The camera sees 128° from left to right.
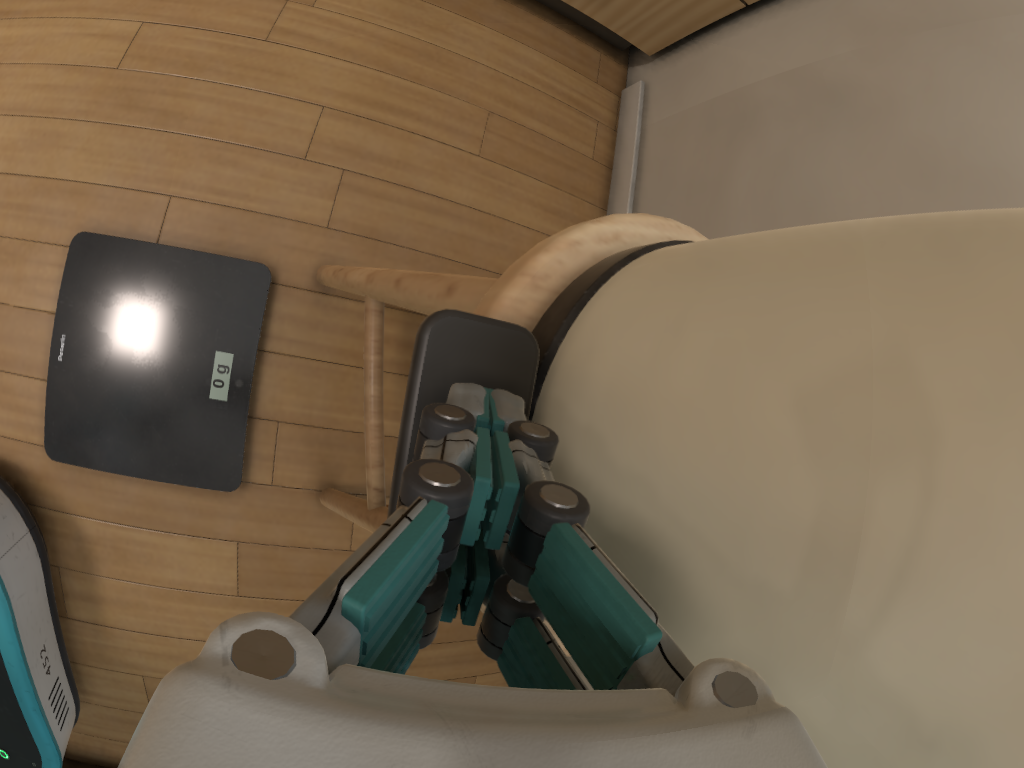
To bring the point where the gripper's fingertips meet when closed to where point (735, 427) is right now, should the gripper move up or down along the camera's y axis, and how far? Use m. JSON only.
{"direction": "up", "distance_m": 0.017}

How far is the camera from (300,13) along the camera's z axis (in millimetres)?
492

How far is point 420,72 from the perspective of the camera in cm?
60.0

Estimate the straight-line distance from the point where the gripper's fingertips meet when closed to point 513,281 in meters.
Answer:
0.103

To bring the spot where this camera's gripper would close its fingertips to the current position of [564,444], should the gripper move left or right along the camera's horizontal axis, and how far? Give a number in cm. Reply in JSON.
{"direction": "right", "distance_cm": 3.2}

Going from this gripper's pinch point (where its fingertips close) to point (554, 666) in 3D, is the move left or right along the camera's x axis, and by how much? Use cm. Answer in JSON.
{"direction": "right", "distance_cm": 2.1}

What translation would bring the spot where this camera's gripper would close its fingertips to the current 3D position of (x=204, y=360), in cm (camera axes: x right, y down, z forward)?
(-37.1, -5.8, 33.9)

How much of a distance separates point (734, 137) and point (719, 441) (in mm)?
652

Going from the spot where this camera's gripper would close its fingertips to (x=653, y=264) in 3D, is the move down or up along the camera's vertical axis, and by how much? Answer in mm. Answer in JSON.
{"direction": "up", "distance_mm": 80}

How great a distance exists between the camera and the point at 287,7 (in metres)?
0.479

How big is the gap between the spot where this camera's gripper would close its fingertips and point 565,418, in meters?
0.043

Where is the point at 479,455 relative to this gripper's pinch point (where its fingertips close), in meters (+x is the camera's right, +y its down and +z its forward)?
(0.005, -0.012, -0.039)

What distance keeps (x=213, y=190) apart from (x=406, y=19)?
417mm

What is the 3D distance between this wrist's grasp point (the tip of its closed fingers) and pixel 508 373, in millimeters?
46

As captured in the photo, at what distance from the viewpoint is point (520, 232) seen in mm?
713

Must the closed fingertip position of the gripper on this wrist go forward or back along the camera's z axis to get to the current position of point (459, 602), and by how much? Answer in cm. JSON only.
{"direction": "back", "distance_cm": 3.7}

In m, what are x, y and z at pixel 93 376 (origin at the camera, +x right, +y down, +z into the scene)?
(-0.525, -0.009, 0.408)

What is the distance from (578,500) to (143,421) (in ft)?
1.950

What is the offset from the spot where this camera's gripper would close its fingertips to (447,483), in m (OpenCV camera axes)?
(0.000, -0.009, -0.058)

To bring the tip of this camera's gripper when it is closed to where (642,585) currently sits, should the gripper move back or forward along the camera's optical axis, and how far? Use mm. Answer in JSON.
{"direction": "back", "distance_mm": 20}
